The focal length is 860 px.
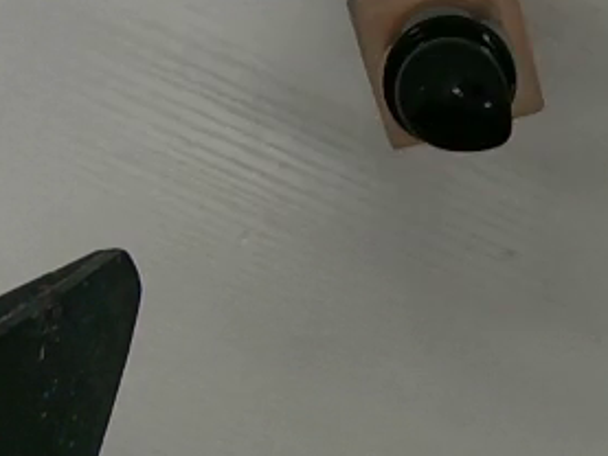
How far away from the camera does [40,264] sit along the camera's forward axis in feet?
0.856

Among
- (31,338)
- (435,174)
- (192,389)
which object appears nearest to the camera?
(31,338)

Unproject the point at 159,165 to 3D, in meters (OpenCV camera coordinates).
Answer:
(-0.039, -0.018, 0.244)

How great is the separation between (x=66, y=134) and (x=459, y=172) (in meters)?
0.109

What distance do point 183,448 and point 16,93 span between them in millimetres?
118

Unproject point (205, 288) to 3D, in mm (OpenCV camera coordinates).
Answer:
(-28, 17, 256)

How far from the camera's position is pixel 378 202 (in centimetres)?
23.9

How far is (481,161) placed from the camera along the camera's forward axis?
230mm

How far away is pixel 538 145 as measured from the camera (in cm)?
22.6

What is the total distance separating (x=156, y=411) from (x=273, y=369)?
0.130 ft

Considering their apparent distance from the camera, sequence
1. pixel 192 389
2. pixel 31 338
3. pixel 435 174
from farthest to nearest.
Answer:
1. pixel 192 389
2. pixel 435 174
3. pixel 31 338

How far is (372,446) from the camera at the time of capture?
267mm

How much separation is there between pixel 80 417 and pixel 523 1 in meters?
0.147

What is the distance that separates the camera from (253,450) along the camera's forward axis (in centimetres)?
27.4

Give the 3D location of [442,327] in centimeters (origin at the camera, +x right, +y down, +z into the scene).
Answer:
(4.1, 2.9, 25.0)

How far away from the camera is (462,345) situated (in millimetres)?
251

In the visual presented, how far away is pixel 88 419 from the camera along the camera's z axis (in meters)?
0.137

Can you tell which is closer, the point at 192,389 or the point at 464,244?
the point at 464,244

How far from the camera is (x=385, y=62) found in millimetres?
154

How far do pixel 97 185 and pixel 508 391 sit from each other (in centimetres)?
13.3

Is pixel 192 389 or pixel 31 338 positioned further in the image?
pixel 192 389

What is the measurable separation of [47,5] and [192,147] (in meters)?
0.053
